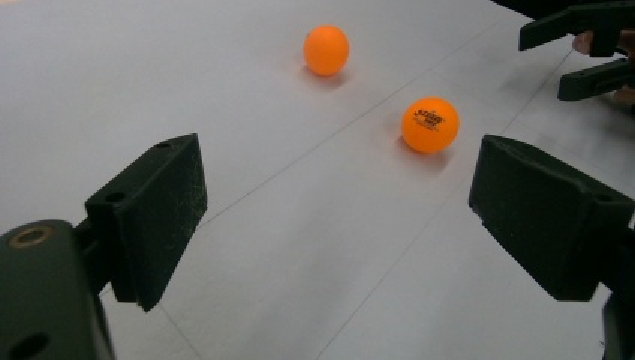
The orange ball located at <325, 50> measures 3.9 centimeters across.
